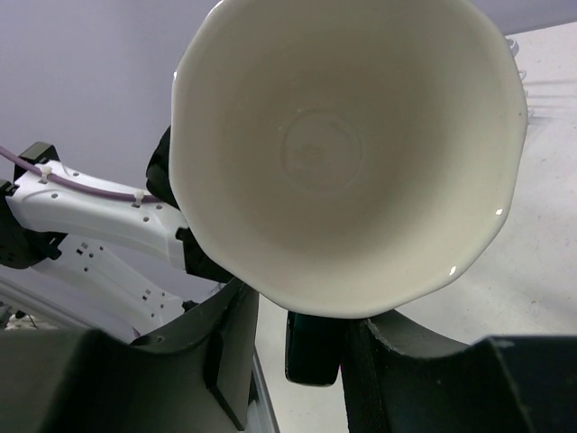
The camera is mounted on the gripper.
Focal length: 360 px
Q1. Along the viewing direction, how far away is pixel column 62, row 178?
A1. 34.8 centimetres from the camera.

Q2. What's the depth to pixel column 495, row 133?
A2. The depth is 7.7 centimetres.

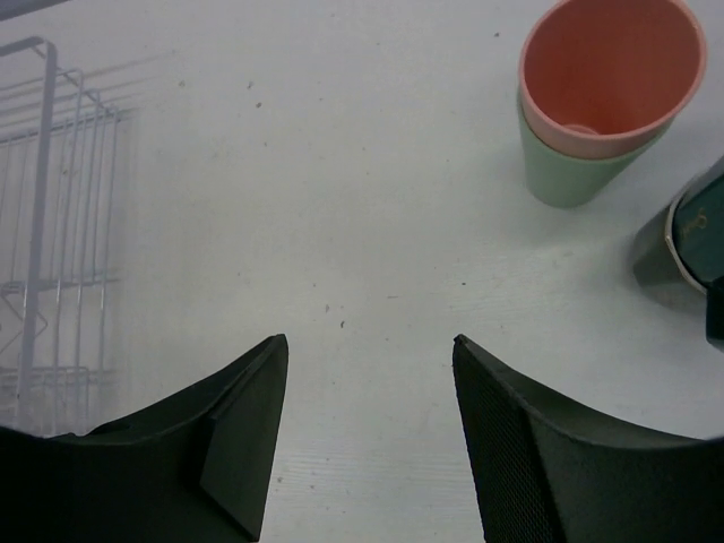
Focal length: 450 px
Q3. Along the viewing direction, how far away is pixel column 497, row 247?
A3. 38.0 centimetres from the camera.

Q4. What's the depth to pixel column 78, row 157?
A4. The depth is 52.8 centimetres.

